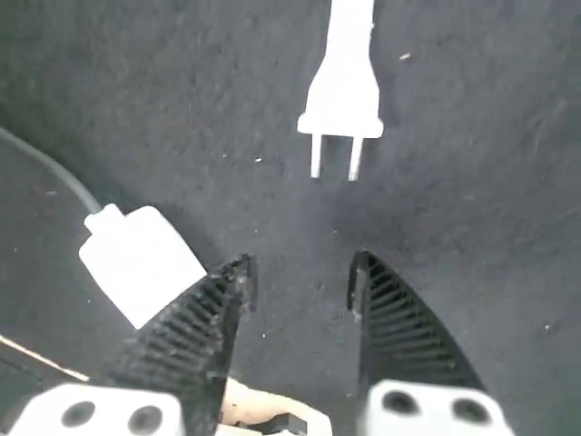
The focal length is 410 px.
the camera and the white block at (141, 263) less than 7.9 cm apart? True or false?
false

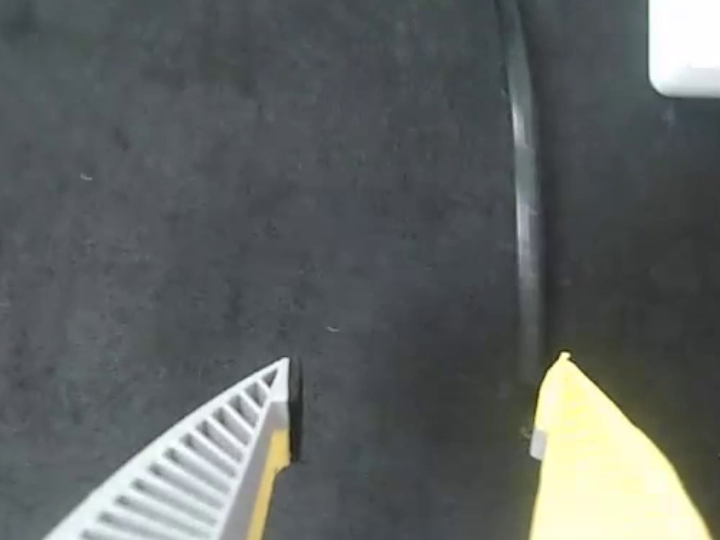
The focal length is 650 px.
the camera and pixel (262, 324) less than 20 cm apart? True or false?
true

